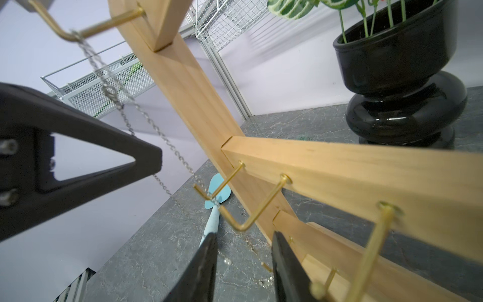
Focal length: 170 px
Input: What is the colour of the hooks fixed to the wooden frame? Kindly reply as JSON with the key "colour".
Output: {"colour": "gold"}
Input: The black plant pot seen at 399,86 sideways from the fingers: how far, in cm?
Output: Measured sideways from the fingers, the position of the black plant pot seen at 399,86 is 14.5 cm right.
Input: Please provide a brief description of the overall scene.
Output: A pale wooden frame fitted with metal hooks occupies much of the view, and a thin chain hangs near one of them. Dark parts of a gripper are visible at the left and bottom edges. Behind the frame are a plant in a glossy container, a light blue object on the grey floor and pale walls.
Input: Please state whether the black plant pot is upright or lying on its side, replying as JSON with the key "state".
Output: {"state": "upright"}
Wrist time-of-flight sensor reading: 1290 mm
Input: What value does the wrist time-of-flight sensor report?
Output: 1290 mm
